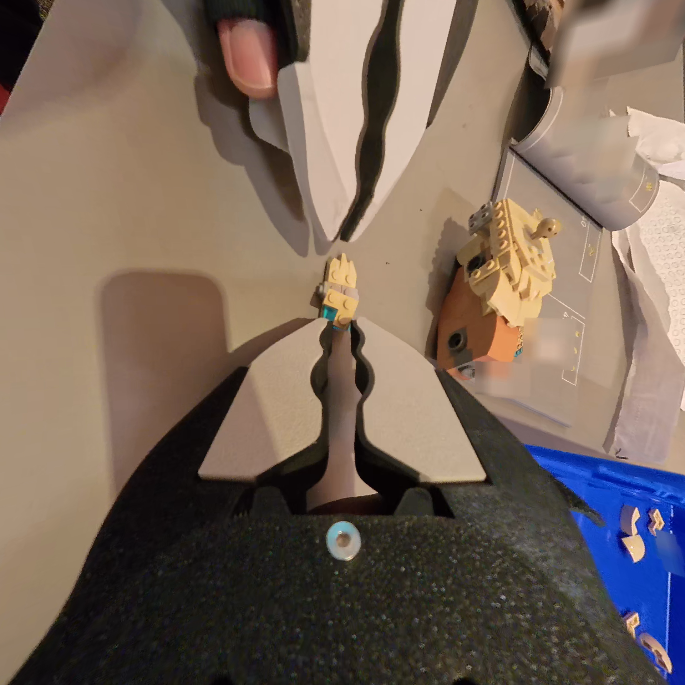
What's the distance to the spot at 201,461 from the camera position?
Close to 0.066 metres.
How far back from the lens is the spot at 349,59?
Estimated at 0.089 metres.
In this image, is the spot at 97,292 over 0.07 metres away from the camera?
yes
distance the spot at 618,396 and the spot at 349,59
Best guess: 0.329 metres.
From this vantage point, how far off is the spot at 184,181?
Roughly 0.138 metres from the viewpoint.
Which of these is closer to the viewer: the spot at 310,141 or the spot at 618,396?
The closer one is the spot at 310,141.
